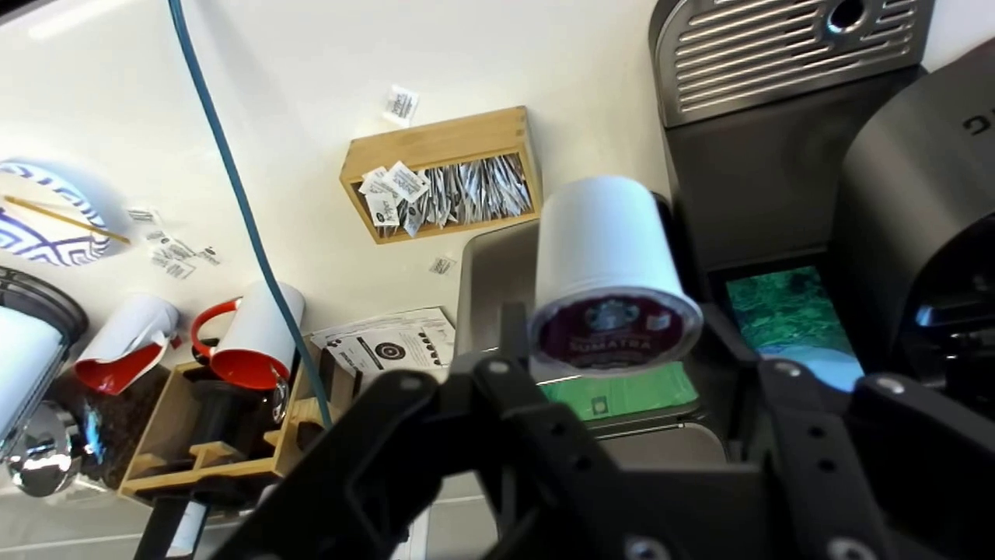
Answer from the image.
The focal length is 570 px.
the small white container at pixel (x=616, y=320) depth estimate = 15.3 centimetres
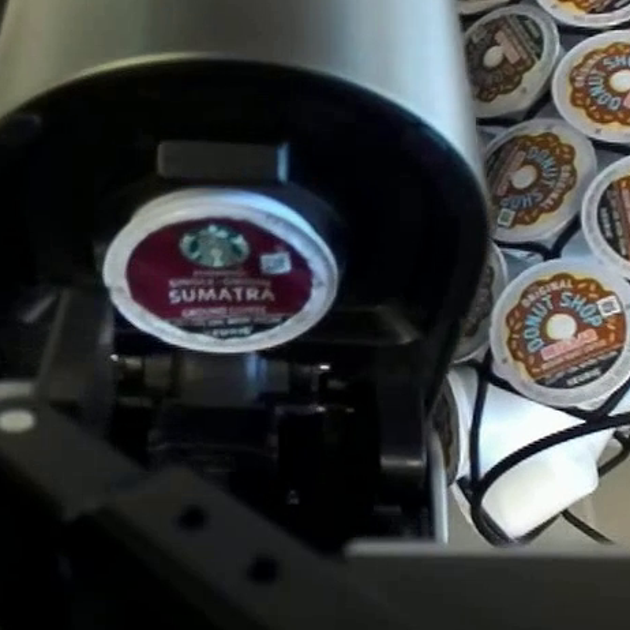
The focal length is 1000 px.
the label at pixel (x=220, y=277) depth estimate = 21.8 centimetres
